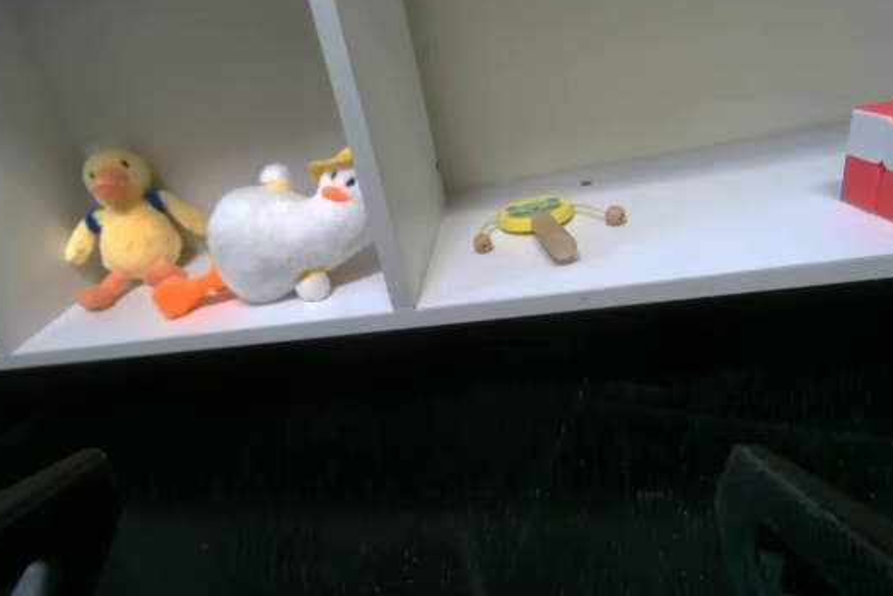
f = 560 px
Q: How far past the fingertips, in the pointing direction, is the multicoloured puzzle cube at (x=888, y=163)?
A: Around 211 millimeters to go.
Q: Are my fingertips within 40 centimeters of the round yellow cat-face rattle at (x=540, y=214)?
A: yep
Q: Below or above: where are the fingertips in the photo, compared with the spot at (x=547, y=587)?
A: In the photo, the fingertips are above the spot at (x=547, y=587).
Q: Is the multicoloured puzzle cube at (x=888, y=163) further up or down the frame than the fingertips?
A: The multicoloured puzzle cube at (x=888, y=163) is further up in the frame.
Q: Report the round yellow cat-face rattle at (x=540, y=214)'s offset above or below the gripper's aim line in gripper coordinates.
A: Move 54 millimeters down.
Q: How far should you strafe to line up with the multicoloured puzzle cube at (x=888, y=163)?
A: From here, 249 millimeters right.
